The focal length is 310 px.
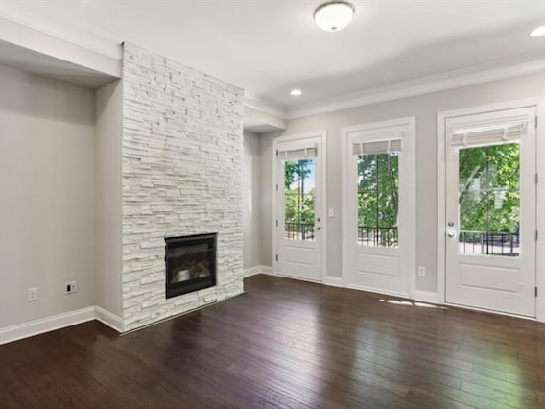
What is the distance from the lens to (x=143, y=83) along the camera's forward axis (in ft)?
10.5

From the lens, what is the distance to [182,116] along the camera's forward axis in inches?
142

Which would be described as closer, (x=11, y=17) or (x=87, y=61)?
(x=11, y=17)

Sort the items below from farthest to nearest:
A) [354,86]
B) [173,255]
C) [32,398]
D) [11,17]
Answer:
[354,86], [173,255], [11,17], [32,398]

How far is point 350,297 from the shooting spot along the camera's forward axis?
4231 millimetres

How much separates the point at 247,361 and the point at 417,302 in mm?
2564

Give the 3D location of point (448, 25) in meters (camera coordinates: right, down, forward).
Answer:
(1.58, -1.61, 2.82)

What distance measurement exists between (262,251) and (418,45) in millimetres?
3881

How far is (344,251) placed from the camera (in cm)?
472

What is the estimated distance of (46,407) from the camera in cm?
191

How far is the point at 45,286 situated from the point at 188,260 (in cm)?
145

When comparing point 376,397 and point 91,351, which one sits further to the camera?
point 91,351

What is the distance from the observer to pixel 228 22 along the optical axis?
2.71 metres

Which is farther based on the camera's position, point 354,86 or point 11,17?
point 354,86

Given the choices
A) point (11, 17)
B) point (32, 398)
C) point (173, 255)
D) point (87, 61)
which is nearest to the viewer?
point (32, 398)

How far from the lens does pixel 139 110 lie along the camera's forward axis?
3.17m

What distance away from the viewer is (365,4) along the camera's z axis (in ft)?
8.13

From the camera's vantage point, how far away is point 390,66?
3678 millimetres

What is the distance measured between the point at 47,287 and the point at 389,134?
448 cm

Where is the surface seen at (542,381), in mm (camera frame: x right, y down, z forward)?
(1927, 1265, 2263)

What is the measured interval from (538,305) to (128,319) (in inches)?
171

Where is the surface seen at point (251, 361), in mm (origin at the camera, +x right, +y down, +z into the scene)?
(-168, 1269, 2494)

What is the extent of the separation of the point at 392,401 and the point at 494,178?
2.95 metres
